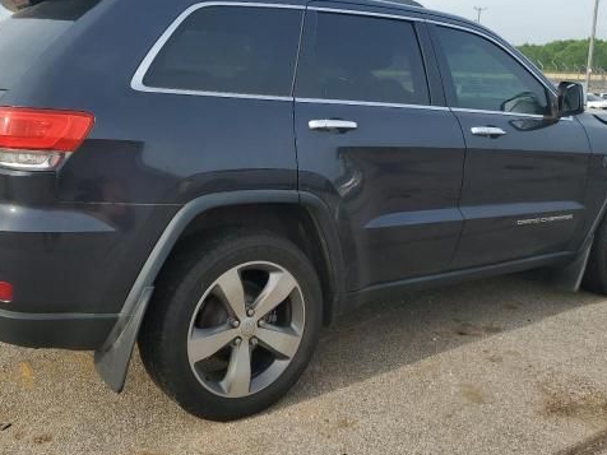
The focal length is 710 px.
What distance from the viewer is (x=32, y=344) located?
2.67 m

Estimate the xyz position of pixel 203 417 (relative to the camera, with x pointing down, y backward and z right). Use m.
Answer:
(0.80, -3.01, -0.42)

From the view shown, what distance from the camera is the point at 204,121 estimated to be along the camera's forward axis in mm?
2762

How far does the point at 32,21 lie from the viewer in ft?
9.78

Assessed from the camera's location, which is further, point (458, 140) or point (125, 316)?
point (458, 140)

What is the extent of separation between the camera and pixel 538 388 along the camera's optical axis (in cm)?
353

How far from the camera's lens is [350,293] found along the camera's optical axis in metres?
3.40

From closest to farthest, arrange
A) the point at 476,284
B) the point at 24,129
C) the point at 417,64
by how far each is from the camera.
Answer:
the point at 24,129 → the point at 417,64 → the point at 476,284

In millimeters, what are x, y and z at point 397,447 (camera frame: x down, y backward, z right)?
(895, -2931, 380)

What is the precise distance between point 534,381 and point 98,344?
214 centimetres

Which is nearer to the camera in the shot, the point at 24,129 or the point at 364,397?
the point at 24,129

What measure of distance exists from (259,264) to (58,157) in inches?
37.4

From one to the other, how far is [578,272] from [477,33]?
178cm

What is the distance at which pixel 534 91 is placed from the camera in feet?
14.0

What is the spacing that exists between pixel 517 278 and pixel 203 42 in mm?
3391

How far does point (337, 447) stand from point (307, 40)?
5.84ft

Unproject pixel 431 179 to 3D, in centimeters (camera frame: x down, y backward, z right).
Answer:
(-24, -358, 64)

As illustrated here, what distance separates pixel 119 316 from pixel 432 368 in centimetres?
173

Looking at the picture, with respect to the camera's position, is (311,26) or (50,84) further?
(311,26)

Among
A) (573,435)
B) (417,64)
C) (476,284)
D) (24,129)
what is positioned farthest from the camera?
(476,284)

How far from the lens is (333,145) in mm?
3143

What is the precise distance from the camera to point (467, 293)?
4.96 meters

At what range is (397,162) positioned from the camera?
3393mm
